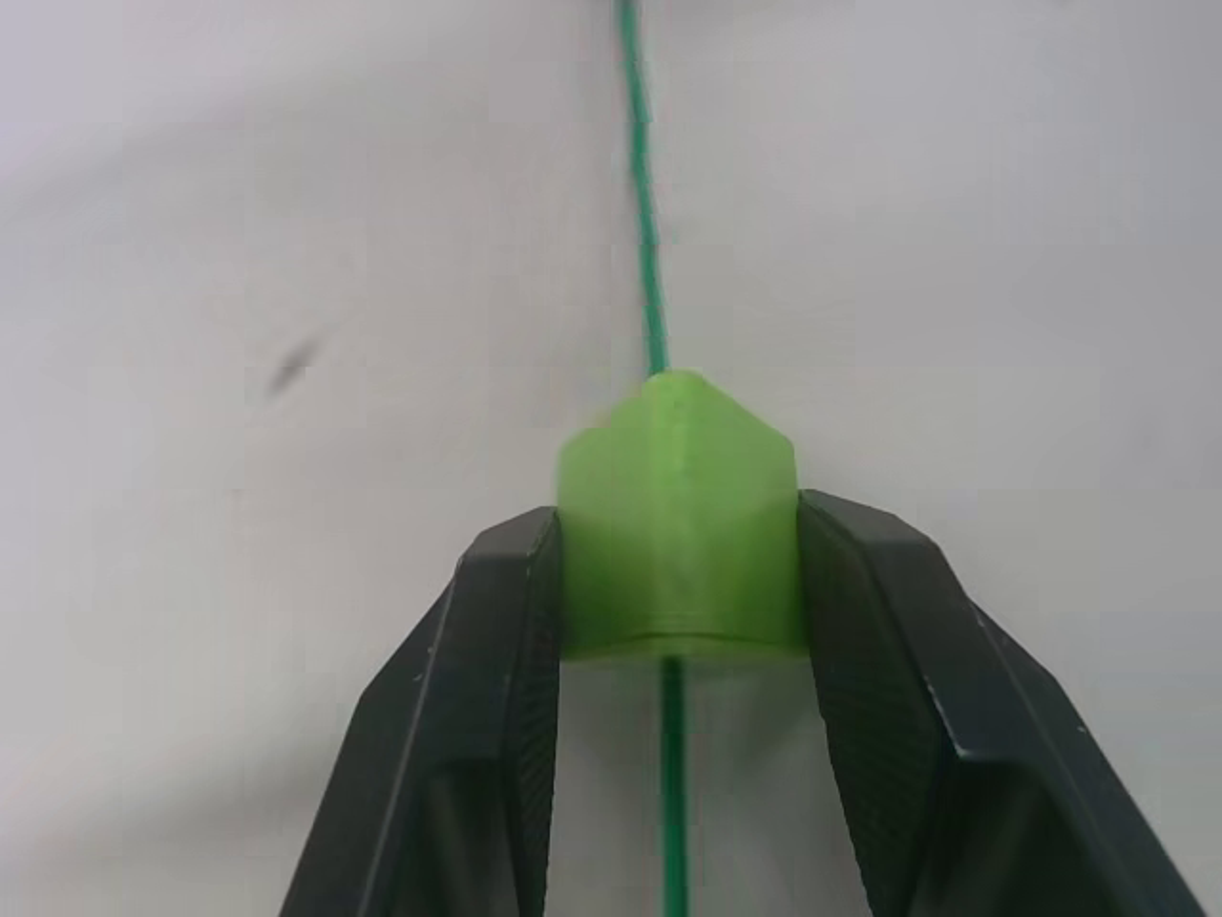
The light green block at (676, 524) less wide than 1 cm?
No
